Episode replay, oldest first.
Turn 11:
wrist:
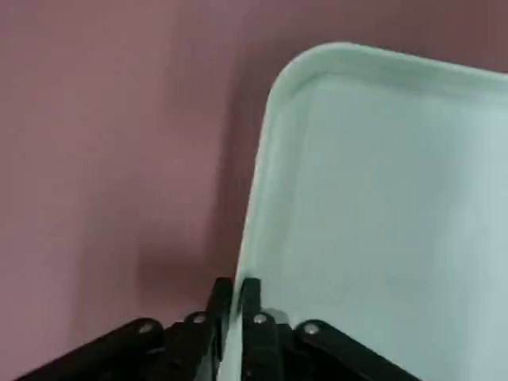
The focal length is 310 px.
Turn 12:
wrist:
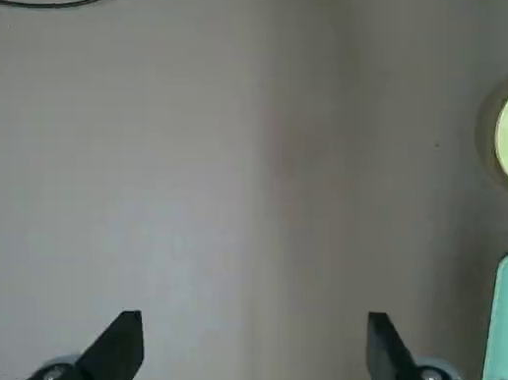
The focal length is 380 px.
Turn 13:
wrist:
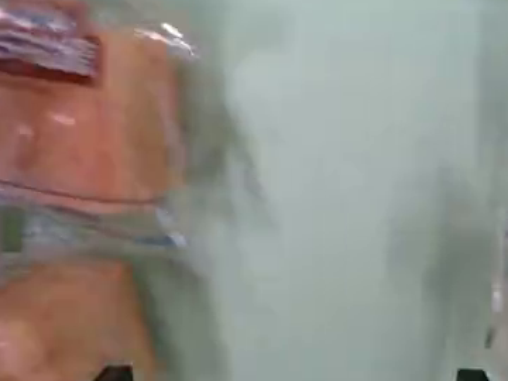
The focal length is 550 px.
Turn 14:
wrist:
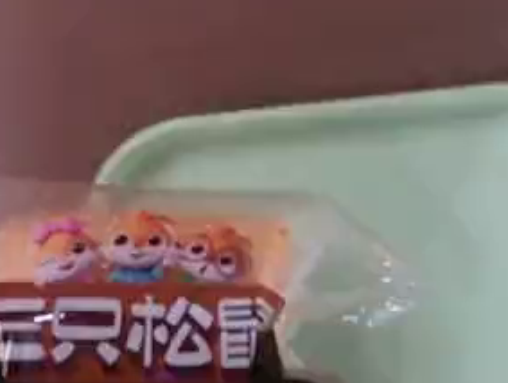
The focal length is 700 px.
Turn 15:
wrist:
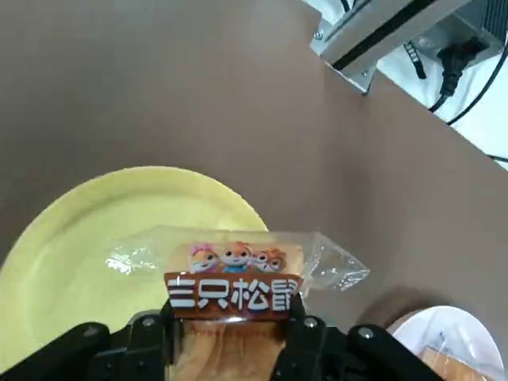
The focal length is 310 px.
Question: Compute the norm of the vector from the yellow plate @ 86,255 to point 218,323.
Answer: Measured point to point, the yellow plate @ 86,255 and point 218,323 are 5.2 inches apart.

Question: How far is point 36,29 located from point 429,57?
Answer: Measured point to point, point 36,29 and point 429,57 are 15.1 inches apart.

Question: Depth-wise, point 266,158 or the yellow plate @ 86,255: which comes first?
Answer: Checking point 266,158 against the yellow plate @ 86,255, the one with less depth is the yellow plate @ 86,255.

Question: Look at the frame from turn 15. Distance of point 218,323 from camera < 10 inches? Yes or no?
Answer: yes

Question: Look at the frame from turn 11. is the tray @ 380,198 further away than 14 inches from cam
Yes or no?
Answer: no

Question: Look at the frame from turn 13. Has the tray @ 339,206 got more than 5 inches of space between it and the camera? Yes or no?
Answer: yes

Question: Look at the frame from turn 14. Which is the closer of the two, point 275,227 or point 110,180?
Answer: Comparing point 275,227 with point 110,180, the nearer to the camera is point 275,227.

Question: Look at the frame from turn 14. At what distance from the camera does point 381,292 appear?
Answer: The distance from the camera to point 381,292 comes out to 9.0 inches.

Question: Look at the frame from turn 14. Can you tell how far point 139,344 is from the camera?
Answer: Looking through the camera, point 139,344 is about 4.9 inches away.

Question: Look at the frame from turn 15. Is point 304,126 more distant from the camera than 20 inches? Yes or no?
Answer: no

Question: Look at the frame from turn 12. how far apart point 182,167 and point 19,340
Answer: The real-world distance between point 182,167 and point 19,340 is approximately 13.5 inches.

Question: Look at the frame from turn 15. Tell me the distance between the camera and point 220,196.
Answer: The range from the camera to point 220,196 is 9.1 inches.

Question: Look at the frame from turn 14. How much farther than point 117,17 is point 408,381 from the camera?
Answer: From the viewpoint, point 408,381 is farther than point 117,17 by approximately 1.5 inches.

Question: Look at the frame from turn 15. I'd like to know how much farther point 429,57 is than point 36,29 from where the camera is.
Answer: The depth gap between point 36,29 and the farther point 429,57 is 5.7 inches.

